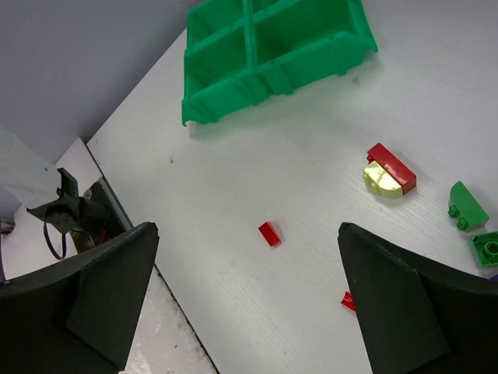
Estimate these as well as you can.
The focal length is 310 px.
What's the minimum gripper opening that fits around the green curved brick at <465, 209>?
It measures about 30 millimetres.
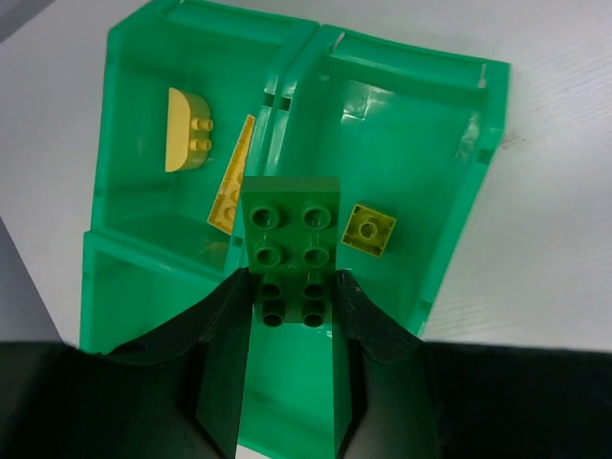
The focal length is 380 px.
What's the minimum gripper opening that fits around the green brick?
It measures about 31 millimetres.
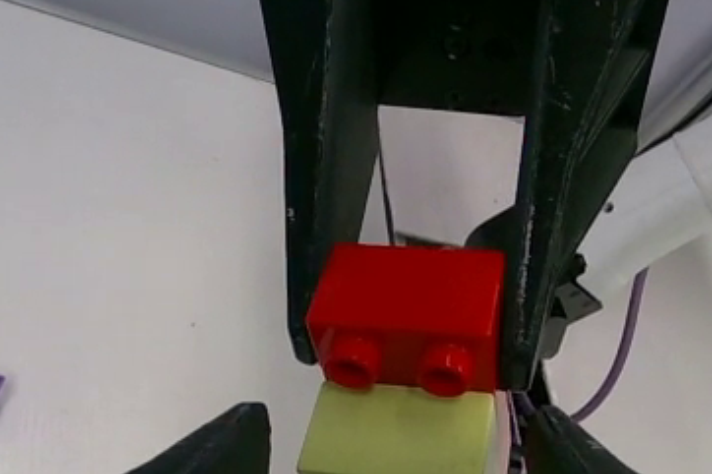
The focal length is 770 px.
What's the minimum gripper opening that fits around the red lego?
It measures about 32 millimetres.
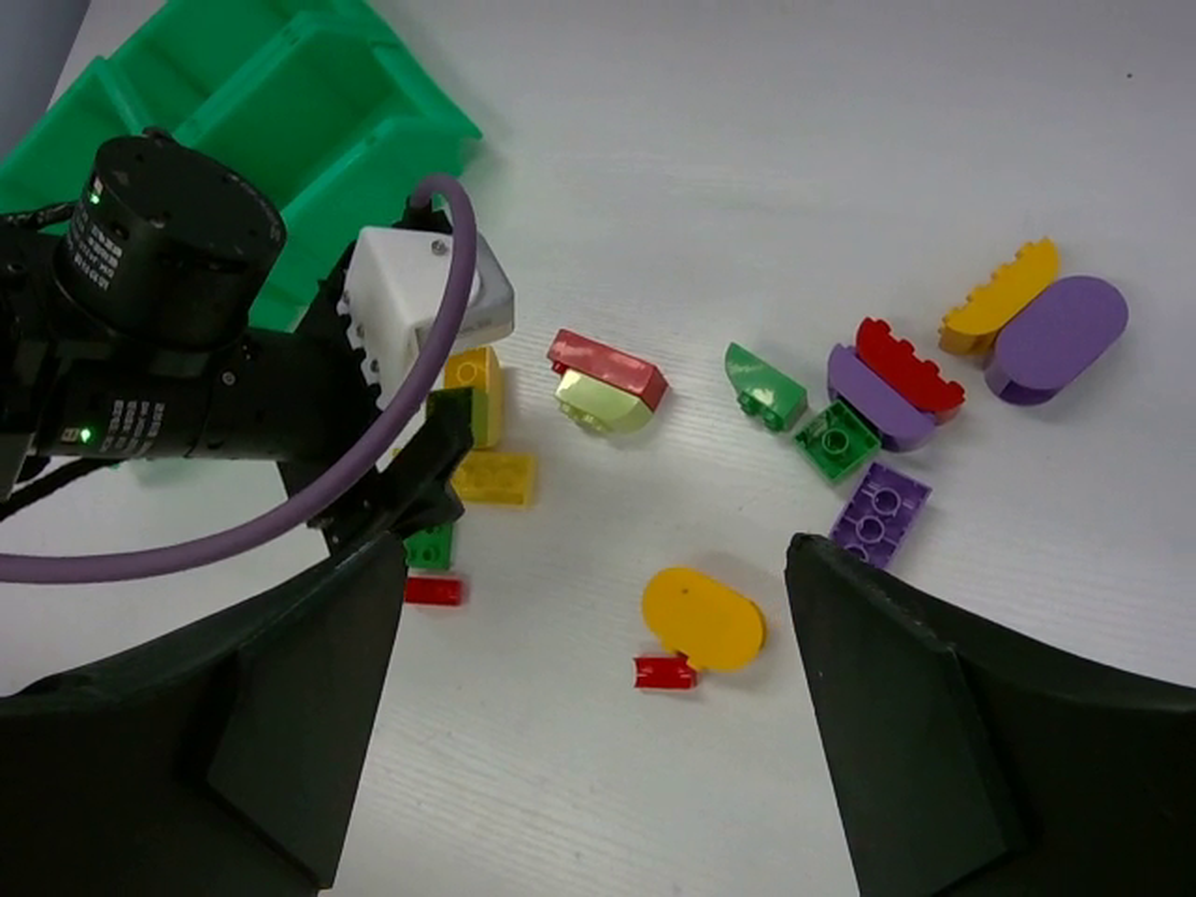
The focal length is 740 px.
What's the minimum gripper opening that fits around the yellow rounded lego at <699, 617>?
It measures about 39 millimetres.
